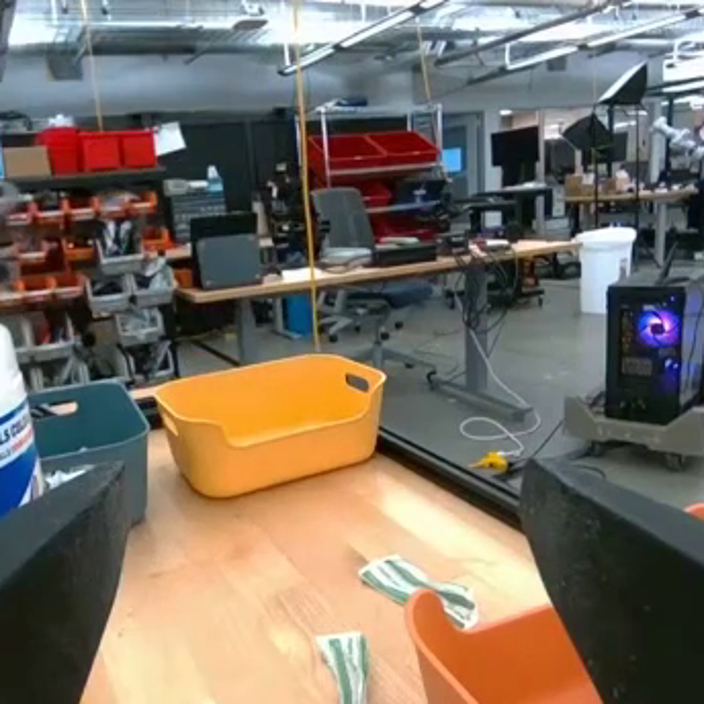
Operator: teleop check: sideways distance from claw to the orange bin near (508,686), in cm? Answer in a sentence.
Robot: The left/right displacement of the orange bin near (508,686) relative to the tool tip is 10.6 cm to the right.
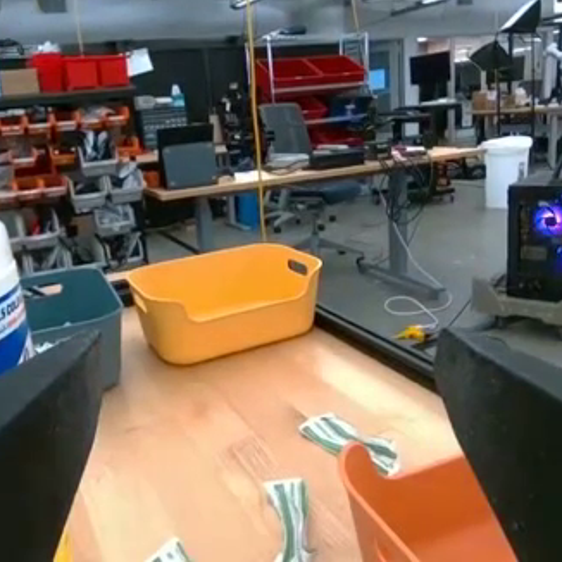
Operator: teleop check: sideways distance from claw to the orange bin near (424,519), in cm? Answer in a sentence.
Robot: The left/right displacement of the orange bin near (424,519) relative to the tool tip is 10.6 cm to the right.
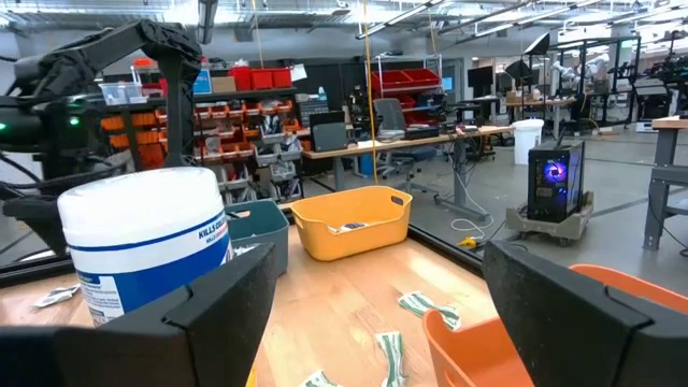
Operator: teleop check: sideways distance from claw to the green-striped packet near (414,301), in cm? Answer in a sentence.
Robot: The left/right displacement of the green-striped packet near (414,301) relative to the tool tip is 7.6 cm to the right.
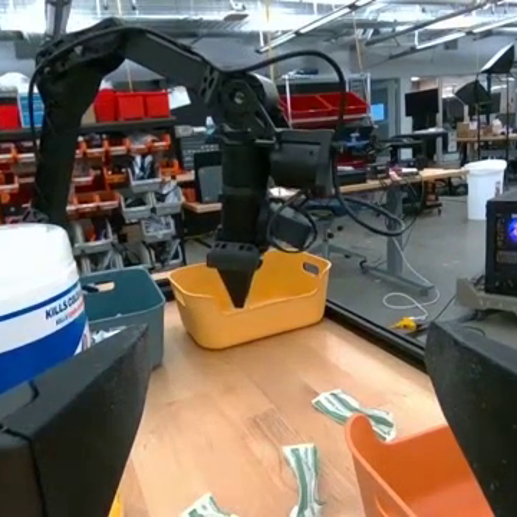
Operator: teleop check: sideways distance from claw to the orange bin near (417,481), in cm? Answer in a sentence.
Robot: The left/right displacement of the orange bin near (417,481) relative to the tool tip is 10.6 cm to the right.
